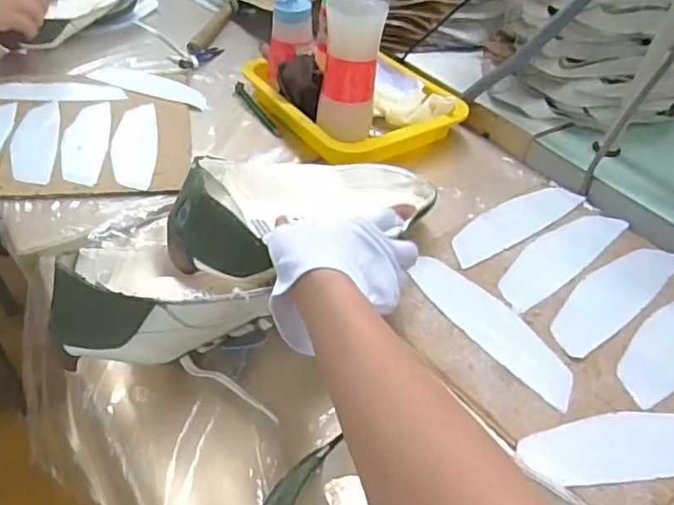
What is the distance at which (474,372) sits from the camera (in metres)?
0.472

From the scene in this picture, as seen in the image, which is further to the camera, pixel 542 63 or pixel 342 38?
pixel 542 63

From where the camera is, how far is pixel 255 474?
0.400 m

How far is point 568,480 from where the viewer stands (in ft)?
1.345

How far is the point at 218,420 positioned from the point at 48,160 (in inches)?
14.68

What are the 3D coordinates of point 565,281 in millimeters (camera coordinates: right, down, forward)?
(205, 26, 552)

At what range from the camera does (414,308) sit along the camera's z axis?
0.514m

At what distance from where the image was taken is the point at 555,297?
0.538 metres

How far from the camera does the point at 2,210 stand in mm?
562

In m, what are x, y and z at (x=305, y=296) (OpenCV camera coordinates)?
(-0.020, 0.026, 0.354)

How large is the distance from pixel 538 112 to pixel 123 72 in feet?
1.736

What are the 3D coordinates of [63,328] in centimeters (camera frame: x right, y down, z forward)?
(-19.4, 5.3, 40.4)

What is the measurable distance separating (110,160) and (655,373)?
1.807ft

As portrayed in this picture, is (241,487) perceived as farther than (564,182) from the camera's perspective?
No

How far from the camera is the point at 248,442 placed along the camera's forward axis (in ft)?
1.362

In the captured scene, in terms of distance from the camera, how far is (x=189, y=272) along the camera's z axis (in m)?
0.496

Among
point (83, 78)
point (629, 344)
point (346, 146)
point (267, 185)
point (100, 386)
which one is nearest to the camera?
point (100, 386)

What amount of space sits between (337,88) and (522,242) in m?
0.248

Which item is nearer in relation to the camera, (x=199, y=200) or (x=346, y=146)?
(x=199, y=200)

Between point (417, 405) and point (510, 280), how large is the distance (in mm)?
330

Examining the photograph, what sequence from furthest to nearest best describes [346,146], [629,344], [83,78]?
[83,78]
[346,146]
[629,344]

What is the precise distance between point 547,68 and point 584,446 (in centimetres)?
43.0

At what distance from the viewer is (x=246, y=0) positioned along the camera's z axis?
36.11 inches
